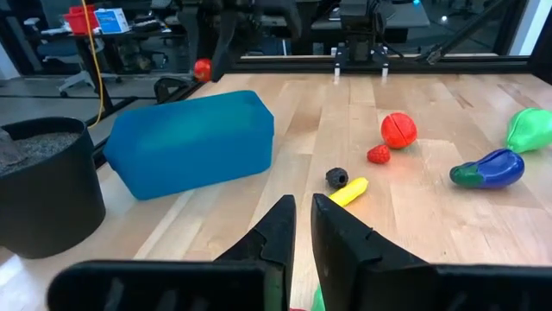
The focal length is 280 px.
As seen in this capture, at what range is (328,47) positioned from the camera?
3.150ft

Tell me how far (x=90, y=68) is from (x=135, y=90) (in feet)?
2.443

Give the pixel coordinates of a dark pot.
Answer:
(43, 187)

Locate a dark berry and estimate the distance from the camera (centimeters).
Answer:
(342, 183), 30.3 centimeters

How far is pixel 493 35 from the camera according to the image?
3191 mm

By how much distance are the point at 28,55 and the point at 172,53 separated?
6.489ft

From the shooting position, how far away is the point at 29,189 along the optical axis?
0.216 meters

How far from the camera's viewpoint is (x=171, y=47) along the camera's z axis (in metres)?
3.448

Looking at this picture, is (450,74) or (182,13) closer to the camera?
(182,13)

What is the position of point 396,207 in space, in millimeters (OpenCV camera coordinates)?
(119, 50, 281)

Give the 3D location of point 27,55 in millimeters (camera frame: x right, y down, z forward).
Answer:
(-3316, -1351, 3646)

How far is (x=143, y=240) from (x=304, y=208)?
161mm

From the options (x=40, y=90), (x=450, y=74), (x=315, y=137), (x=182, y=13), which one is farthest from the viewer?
(x=40, y=90)

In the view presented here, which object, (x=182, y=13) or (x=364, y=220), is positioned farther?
(x=182, y=13)

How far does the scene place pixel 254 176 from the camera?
1.124 feet

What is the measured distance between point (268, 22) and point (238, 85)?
31.5cm

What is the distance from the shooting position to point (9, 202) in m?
0.212

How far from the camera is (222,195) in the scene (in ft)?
1.033

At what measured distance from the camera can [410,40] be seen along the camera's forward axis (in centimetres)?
85.4
